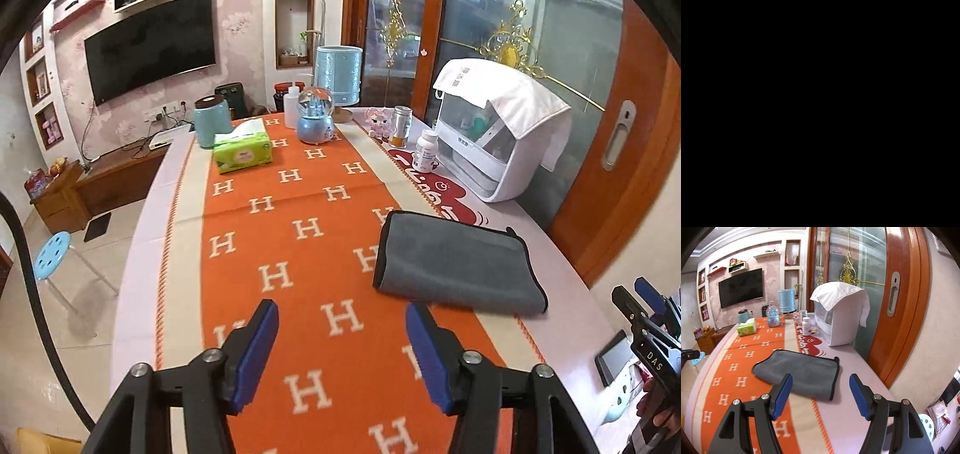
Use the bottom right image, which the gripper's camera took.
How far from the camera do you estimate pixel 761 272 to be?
4.782 feet

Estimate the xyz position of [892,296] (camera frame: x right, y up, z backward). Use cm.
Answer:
(24.6, 17.6, -27.7)

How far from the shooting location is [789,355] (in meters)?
0.438

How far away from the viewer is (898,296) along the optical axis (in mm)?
249

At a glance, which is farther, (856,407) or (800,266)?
(800,266)

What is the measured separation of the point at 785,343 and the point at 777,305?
5.981ft

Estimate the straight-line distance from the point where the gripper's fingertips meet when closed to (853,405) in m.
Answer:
0.220

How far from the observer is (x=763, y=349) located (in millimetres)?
482

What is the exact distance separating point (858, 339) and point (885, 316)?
249mm

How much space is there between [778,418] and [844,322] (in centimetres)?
43.1

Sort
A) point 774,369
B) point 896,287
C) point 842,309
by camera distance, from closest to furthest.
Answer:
point 896,287 < point 774,369 < point 842,309

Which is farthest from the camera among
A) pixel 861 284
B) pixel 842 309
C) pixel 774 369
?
pixel 861 284

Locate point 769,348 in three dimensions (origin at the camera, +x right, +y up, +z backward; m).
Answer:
(-0.257, -0.008, -0.493)

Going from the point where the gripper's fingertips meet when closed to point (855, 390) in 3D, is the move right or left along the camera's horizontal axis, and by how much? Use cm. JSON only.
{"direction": "right", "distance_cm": 3.3}

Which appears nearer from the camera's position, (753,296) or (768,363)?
(768,363)

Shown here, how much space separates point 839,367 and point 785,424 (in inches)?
11.23

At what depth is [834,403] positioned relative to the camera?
281mm

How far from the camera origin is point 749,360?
406 millimetres

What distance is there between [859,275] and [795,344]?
1.598 feet

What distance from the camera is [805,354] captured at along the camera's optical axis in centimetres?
45.6

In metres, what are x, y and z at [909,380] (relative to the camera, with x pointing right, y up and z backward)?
(0.277, -0.103, -0.236)

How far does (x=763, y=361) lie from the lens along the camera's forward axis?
38.2 centimetres

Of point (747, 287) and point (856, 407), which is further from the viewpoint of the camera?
point (747, 287)

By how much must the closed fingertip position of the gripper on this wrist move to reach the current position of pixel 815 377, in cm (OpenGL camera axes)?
(-2.0, -6.5, -21.7)

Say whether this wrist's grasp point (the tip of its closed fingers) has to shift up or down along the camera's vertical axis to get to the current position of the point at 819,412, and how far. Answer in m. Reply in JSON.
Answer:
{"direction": "down", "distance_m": 0.143}

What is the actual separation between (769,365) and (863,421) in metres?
0.372

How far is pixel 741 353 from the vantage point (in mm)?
446
